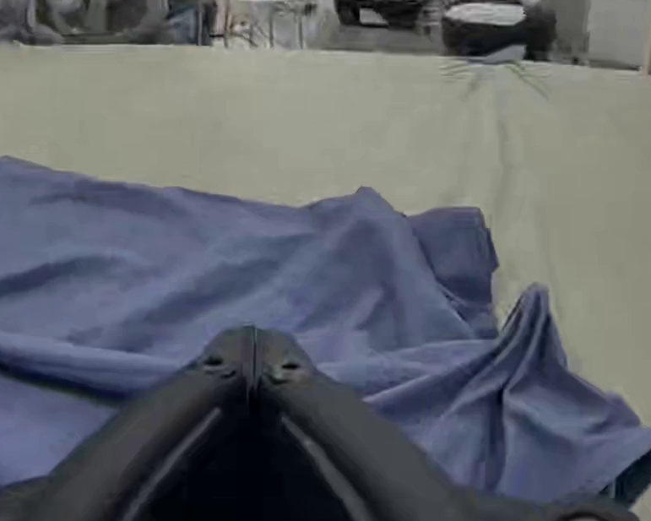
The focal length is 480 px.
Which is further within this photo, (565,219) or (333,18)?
(333,18)

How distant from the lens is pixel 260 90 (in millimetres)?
752

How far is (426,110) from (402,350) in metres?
0.51

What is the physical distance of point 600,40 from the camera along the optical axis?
2.53 meters

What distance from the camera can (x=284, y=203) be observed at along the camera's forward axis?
1.586 ft

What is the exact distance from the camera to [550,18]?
2.44m

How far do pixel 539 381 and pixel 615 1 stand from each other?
312.6cm

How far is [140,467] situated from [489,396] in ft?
0.75

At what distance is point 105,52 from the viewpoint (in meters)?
0.94

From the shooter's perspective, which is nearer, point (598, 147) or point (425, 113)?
point (598, 147)

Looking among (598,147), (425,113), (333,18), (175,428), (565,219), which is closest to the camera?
(175,428)

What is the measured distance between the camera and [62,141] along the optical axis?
0.56 meters

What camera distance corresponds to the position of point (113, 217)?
16.97 inches

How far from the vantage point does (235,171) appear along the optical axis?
20.75 inches

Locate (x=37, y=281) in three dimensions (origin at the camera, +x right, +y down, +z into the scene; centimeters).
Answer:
(-22.9, 2.9, 34.6)

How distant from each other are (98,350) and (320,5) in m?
4.32

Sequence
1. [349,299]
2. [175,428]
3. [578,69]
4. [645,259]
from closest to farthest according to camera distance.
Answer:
[175,428], [349,299], [645,259], [578,69]

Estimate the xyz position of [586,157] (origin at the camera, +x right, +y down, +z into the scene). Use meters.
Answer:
(0.356, -0.117, 0.588)

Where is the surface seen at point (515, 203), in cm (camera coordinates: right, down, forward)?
(20.5, -5.2, 49.6)

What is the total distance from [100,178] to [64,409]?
312mm

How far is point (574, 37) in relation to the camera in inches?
106.65

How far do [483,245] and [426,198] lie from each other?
0.435 ft

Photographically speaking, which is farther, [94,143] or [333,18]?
[333,18]
